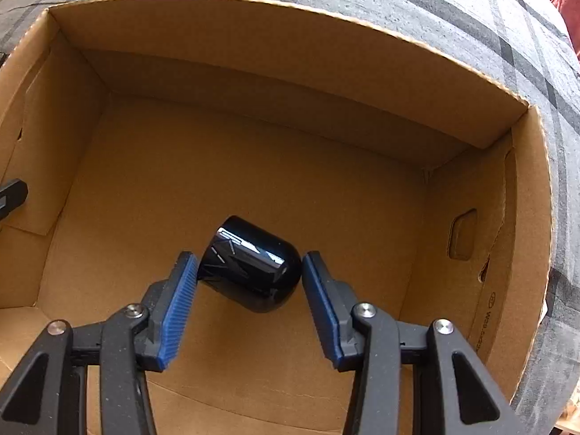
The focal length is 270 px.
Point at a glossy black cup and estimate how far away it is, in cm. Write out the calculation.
Location: (255, 271)
Edges: (209, 243), (294, 290)
Apparent size = √((294 − 209)² + (290 − 243)²) = 97 px
Actual size ≈ 4.3 cm
Depth = focal length × actual size ÷ apparent size = 270 × 4.3 ÷ 97 = 12.0 cm
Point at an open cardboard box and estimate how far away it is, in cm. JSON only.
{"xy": [277, 26], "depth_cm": 10.3}
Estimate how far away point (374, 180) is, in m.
0.184
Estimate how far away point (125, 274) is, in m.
0.179
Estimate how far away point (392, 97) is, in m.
0.116
